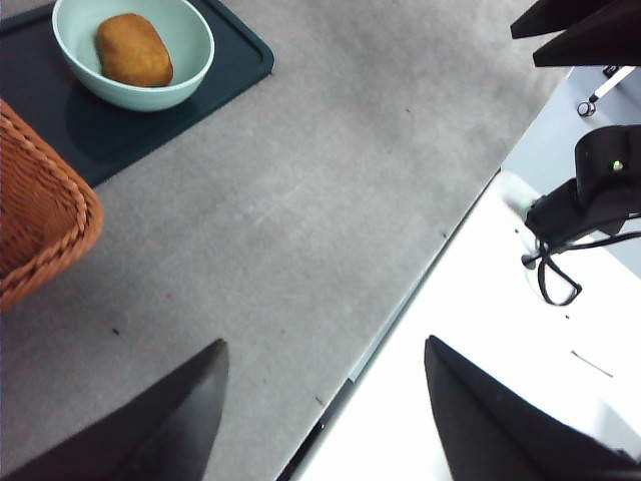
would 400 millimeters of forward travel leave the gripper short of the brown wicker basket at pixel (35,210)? No.
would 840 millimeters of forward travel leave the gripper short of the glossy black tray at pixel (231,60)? No.
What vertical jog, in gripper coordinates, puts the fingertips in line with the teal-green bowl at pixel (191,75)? Up by 67 millimeters.
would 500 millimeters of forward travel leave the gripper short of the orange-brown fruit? No.
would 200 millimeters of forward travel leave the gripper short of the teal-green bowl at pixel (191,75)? Yes.
